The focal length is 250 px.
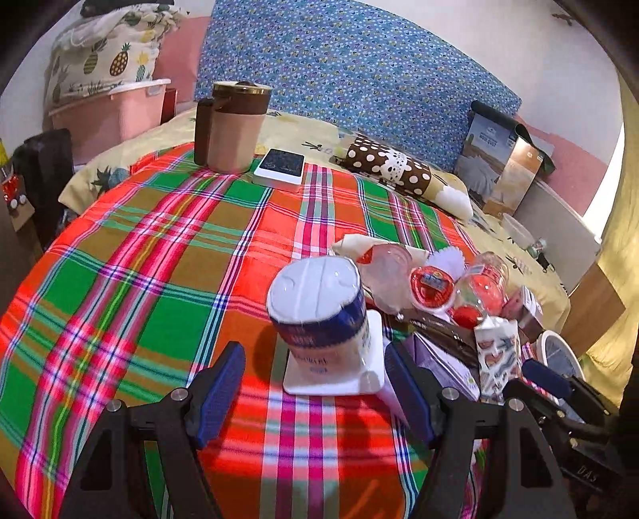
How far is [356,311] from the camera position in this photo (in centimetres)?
10.7

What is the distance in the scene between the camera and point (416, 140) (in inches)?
47.28

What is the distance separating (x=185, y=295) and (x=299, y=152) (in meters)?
0.690

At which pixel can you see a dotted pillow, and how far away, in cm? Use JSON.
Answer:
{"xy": [391, 170], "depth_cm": 68.5}

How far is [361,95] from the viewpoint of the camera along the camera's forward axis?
1037 millimetres

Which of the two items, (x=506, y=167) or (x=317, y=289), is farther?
(x=506, y=167)

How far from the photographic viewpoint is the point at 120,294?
0.140 meters

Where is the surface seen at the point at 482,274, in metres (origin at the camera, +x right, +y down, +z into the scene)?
(0.168, -0.005, 0.210)

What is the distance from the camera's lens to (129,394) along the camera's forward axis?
0.100m

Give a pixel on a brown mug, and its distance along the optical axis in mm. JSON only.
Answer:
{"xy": [236, 127], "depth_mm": 265}

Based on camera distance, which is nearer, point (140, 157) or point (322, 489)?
point (322, 489)

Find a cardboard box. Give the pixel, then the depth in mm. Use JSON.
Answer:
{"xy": [503, 159], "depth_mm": 858}

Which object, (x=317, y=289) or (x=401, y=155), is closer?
(x=317, y=289)

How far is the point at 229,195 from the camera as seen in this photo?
26.3cm

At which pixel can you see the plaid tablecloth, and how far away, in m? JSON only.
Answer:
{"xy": [160, 247], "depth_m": 0.181}

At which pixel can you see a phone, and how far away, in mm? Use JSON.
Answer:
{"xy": [282, 165], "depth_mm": 349}

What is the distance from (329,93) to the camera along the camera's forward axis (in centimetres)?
103.4

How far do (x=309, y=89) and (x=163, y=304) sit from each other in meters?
1.345

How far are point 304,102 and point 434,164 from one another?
868 mm

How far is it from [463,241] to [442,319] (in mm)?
293

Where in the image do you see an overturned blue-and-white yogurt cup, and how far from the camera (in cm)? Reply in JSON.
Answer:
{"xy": [323, 319], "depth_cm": 10.1}

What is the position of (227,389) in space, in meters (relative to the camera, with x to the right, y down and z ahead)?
(-0.036, 0.044, 0.087)

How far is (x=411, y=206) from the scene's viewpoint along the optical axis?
37.8 centimetres
